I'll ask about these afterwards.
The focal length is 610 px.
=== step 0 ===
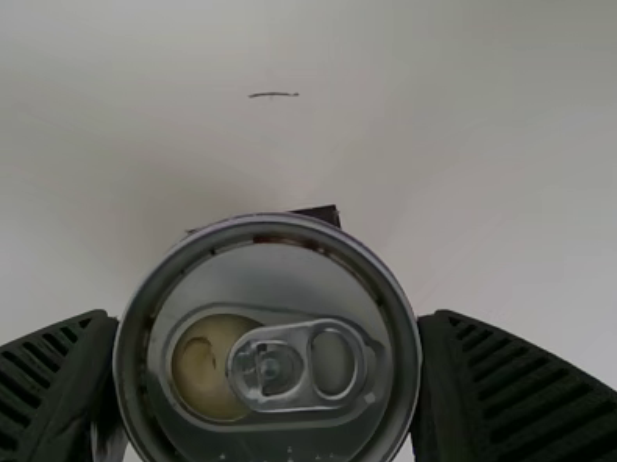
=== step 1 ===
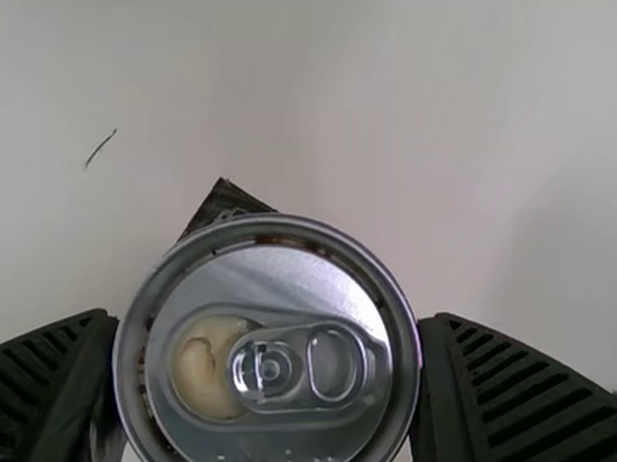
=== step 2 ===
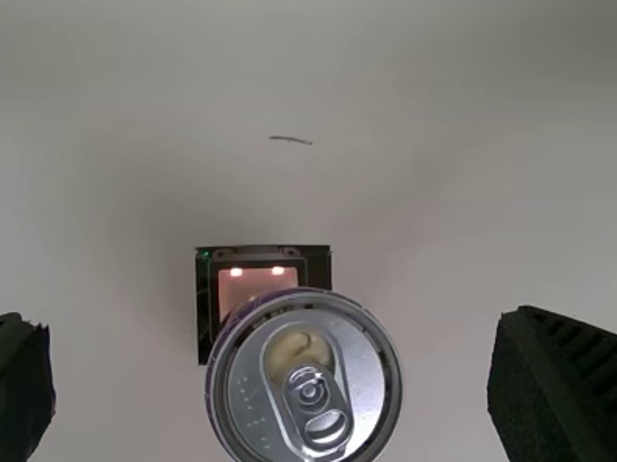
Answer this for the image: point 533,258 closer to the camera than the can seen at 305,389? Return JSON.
{"result": false}
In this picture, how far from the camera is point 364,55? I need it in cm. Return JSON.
{"result_cm": 33.7}
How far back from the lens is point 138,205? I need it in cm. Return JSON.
{"result_cm": 31.3}
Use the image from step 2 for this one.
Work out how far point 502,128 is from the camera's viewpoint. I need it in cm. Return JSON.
{"result_cm": 34.4}
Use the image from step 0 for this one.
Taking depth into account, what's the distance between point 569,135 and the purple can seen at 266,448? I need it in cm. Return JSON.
{"result_cm": 24.5}
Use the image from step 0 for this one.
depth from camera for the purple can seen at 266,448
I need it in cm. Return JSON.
{"result_cm": 10.9}
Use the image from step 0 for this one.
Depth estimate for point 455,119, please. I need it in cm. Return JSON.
{"result_cm": 29.4}
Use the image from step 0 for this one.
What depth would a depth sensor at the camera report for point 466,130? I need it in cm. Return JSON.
{"result_cm": 29.4}
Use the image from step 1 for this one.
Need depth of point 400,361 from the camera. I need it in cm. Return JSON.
{"result_cm": 11.1}
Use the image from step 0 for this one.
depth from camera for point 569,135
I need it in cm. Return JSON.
{"result_cm": 29.5}
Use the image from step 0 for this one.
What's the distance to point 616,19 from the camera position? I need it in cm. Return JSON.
{"result_cm": 30.1}
